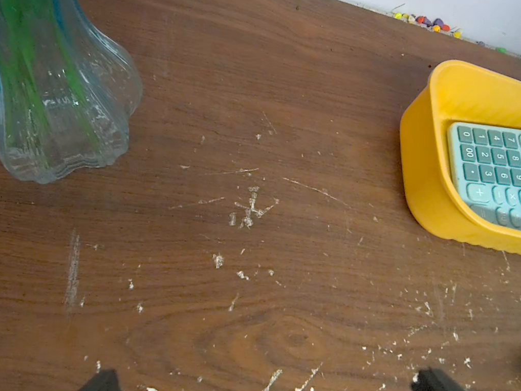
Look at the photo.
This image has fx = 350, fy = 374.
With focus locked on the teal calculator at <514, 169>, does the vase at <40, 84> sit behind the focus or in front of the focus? In front of the focus.
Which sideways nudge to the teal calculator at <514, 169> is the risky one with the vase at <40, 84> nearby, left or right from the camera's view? Left.
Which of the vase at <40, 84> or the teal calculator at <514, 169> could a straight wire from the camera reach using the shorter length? The vase.
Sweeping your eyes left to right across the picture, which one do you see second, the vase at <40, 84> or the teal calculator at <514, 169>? The teal calculator.
